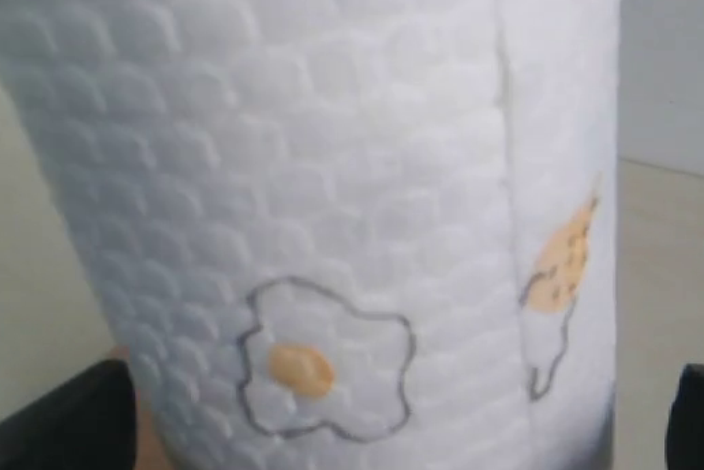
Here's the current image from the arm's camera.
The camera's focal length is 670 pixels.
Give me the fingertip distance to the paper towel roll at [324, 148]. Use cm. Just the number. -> 7.0
